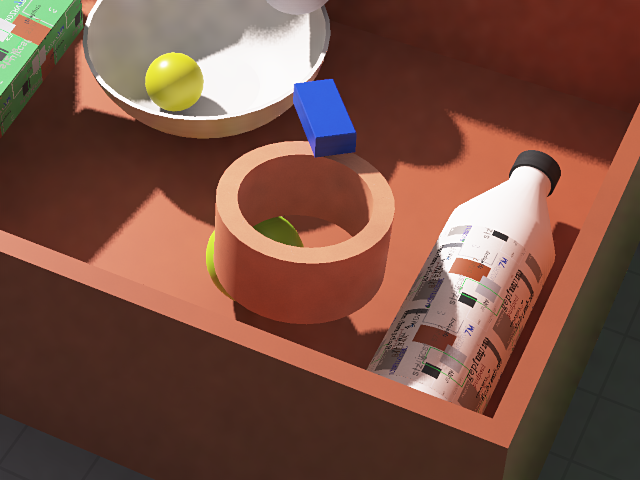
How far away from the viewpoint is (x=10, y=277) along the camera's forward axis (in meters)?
0.71

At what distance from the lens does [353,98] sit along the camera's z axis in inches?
39.31

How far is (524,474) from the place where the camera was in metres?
0.73

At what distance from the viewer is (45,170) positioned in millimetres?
958

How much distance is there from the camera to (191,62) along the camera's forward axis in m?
0.97

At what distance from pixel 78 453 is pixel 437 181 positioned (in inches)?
11.75

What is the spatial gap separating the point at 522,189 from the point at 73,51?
358 mm

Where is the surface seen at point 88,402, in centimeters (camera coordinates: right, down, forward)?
(-12.6, 8.8, 77.6)

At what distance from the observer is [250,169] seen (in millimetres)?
809

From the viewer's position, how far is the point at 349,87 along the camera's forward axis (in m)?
1.00

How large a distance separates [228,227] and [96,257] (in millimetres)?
165

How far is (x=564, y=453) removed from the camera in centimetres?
81.8

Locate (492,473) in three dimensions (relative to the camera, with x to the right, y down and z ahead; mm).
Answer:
(78, 105, 645)

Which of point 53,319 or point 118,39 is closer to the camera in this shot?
point 53,319

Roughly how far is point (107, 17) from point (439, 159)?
25.0cm

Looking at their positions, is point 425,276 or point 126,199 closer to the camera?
point 425,276

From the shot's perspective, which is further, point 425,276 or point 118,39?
point 118,39
